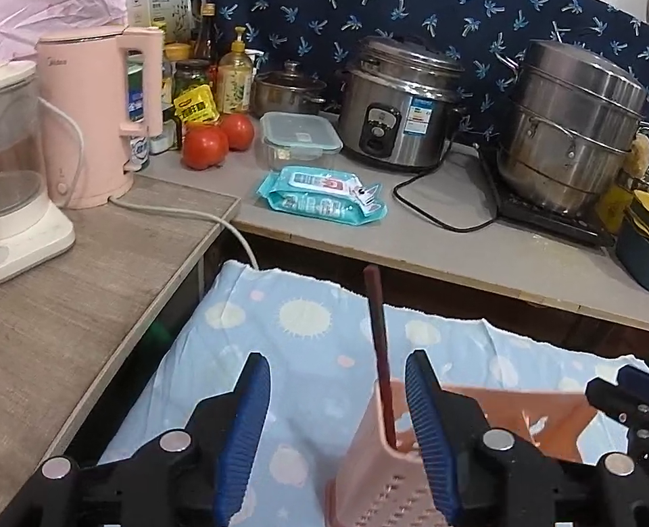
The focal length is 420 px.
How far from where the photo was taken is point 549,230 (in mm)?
754

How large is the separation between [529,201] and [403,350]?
1.574 feet

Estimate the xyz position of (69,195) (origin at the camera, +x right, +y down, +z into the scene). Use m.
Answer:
(-0.352, -0.091, 0.490)

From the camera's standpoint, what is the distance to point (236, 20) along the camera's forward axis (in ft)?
3.277

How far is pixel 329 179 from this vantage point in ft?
2.214

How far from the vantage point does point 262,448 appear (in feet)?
1.117

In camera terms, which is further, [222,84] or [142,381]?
[222,84]

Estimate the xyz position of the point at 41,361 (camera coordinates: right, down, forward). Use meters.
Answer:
(-0.261, 0.092, 0.312)

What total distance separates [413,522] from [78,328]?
0.345 metres

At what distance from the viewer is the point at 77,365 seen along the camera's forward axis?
32.1cm

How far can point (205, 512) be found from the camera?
6.4cm

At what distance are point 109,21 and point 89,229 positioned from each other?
1.755 feet

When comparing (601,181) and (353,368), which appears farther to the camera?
(601,181)

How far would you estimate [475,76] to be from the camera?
95.8 centimetres

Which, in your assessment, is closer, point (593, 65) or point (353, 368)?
point (353, 368)

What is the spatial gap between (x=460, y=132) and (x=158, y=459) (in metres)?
1.164

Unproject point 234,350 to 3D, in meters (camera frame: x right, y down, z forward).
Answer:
(-0.095, 0.091, 0.423)

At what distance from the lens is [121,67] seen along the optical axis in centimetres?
45.9

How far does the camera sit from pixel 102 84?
1.460 ft

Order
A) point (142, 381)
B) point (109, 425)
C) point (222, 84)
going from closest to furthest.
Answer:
point (109, 425) < point (142, 381) < point (222, 84)

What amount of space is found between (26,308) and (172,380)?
179 millimetres

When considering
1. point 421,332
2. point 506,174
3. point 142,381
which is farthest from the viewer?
point 506,174

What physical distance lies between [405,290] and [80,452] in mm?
500
